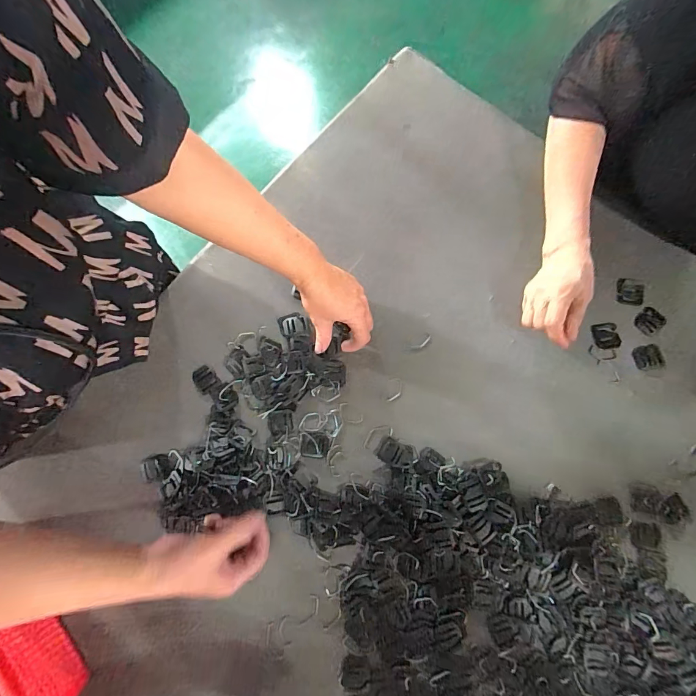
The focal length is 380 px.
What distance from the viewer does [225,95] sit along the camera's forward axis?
131.7 cm

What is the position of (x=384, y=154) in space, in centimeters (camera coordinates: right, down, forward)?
(5.6, -29.7, 58.0)

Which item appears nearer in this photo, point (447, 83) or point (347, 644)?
point (347, 644)

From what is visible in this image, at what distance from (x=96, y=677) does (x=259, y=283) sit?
1.696 feet

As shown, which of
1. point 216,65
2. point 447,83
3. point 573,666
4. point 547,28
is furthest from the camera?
point 216,65

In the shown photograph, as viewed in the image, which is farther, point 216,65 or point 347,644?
point 216,65

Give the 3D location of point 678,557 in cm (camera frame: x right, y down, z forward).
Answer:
(40.2, 25.5, 46.0)

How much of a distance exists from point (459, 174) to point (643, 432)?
1.404ft

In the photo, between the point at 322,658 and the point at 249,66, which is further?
the point at 249,66

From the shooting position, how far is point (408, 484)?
47.1cm

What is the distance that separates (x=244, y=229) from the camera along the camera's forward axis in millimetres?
372

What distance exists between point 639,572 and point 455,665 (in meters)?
0.246

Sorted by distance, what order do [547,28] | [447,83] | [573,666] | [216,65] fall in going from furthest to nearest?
[216,65] > [547,28] > [447,83] > [573,666]

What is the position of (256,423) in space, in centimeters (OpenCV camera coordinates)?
(-11.9, 9.9, 49.4)

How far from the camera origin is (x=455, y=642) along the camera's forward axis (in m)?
0.443

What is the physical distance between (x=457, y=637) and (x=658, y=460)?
0.333 meters

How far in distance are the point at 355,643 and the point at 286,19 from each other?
202.9 centimetres

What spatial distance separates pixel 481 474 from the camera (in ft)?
1.558

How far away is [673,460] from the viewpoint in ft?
1.572

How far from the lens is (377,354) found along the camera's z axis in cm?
50.8

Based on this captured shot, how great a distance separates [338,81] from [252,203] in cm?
134.5

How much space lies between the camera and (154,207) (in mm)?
341

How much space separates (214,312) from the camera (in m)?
0.527
